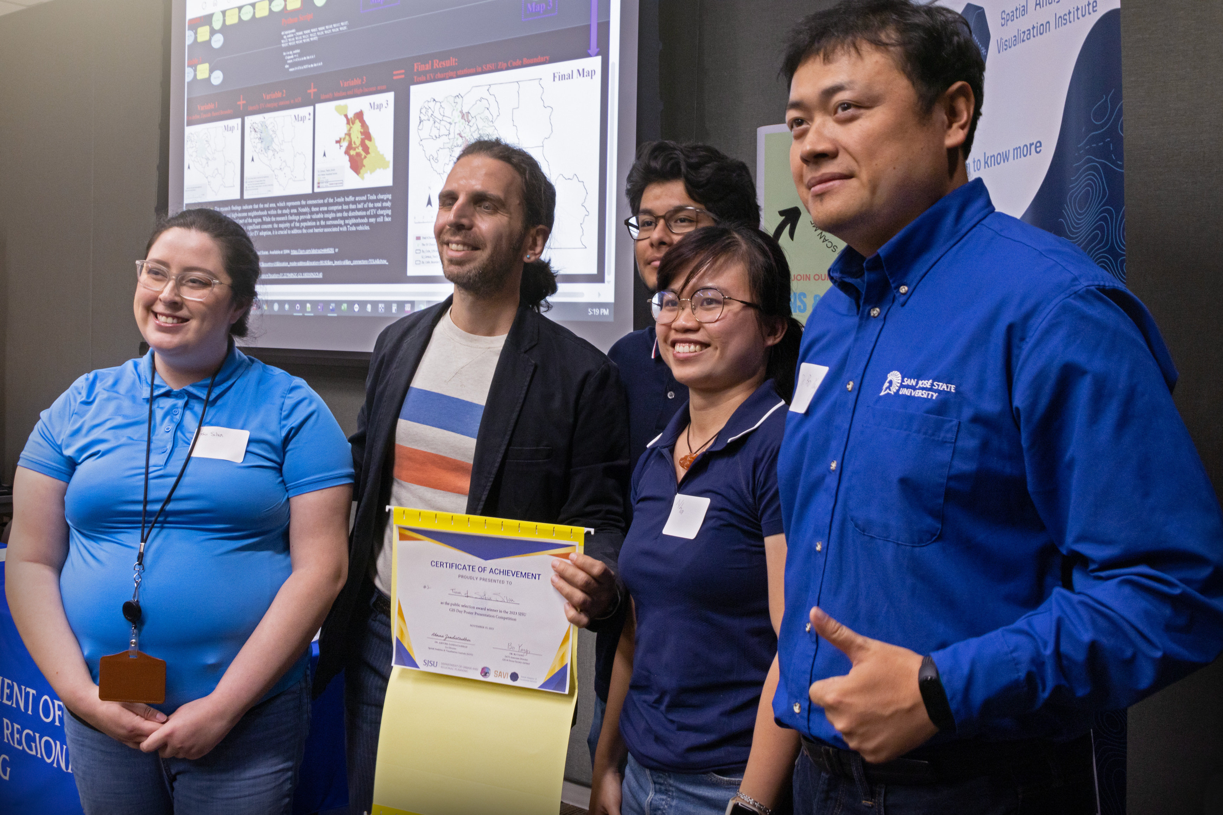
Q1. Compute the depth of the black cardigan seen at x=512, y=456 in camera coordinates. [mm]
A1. 1575

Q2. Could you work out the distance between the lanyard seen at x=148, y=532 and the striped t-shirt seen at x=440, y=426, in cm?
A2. 42.8

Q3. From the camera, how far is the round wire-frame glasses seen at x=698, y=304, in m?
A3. 1.358

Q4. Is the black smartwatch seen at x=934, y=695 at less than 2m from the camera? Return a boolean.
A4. true

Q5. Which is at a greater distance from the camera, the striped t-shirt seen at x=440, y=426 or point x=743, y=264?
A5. striped t-shirt seen at x=440, y=426

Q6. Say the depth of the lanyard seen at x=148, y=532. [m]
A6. 1.505

